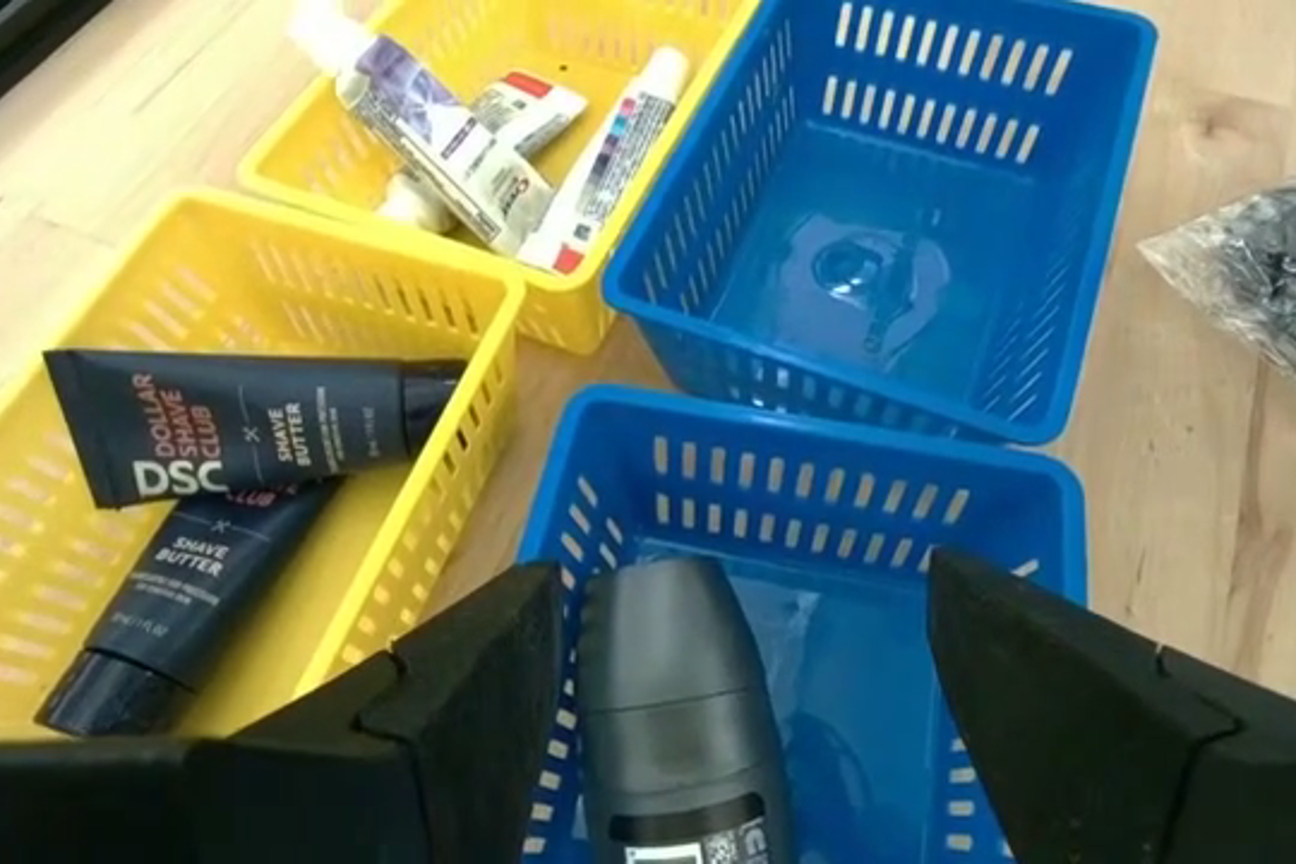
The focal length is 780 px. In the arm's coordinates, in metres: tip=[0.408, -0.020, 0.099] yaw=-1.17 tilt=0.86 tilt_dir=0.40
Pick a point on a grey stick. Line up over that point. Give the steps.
Grey stick: at (687, 706)
Spot straight below the gripper: (721, 667)
Error right in the picture ≈ -0.007 m
Error up in the picture ≈ -0.007 m
Picture right, in the arm's axes = (cos(yaw), sin(yaw)) = (cos(-1.17), sin(-1.17)) = (0.390, -0.921)
Picture up, in the arm's axes = (-sin(yaw), cos(yaw)) = (0.921, 0.390)
Move = error right · picture right + error up · picture up = -0.007 · (0.390, -0.921) + (-0.007) · (0.921, 0.390) = (-0.009, 0.004) m
Target = tip + move = (0.408, -0.020) + (-0.009, 0.004) = (0.399, -0.016) m
Distance to move = √((-0.009)² + 0.004²) = 0.010 m
Lined up before moving (within 0.02 m)? 0.010 < 0.02, so yes
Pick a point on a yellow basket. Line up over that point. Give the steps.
Yellow basket: at (42, 577)
Spot straight below the gripper: (721, 667)
Error right in the picture ≈ -0.171 m
Error up in the picture ≈ 0.029 m
Picture right, in the arm's axes = (cos(yaw), sin(yaw)) = (cos(-1.17), sin(-1.17)) = (0.390, -0.921)
Picture up, in the arm's axes = (-sin(yaw), cos(yaw)) = (0.921, 0.390)
Move = error right · picture right + error up · picture up = -0.171 · (0.390, -0.921) + 0.029 · (0.921, 0.390) = (-0.040, 0.169) m
Target = tip + move = (0.408, -0.020) + (-0.040, 0.169) = (0.368, 0.149) m
Distance to move = √((-0.040)² + 0.169²) = 0.174 m
Lined up before moving (within 0.02 m)? 0.174 ≥ 0.02, so no
